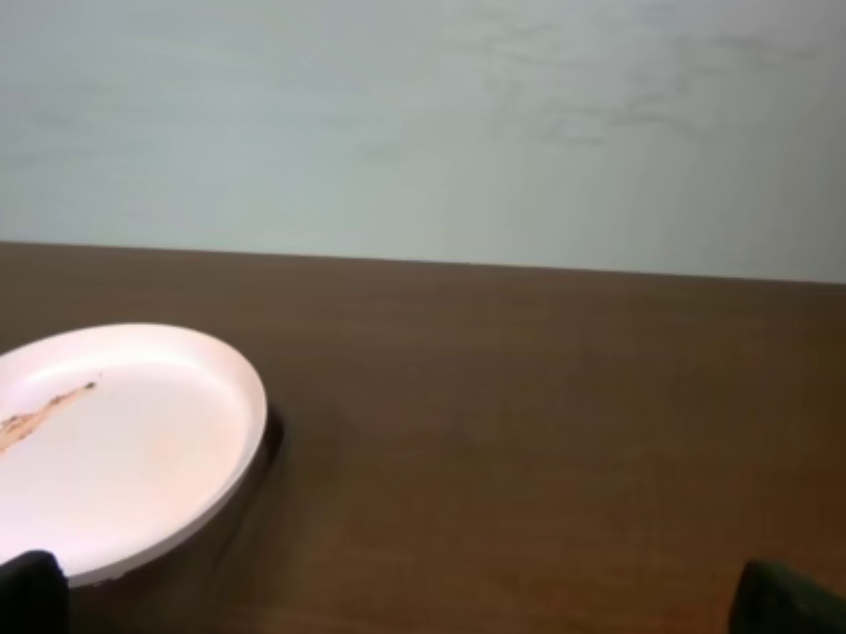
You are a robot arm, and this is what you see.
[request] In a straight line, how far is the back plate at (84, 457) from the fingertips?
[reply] 32.2 cm
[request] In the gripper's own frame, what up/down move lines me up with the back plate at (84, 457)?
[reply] down 14.1 cm
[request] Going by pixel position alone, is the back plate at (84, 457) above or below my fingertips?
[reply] above
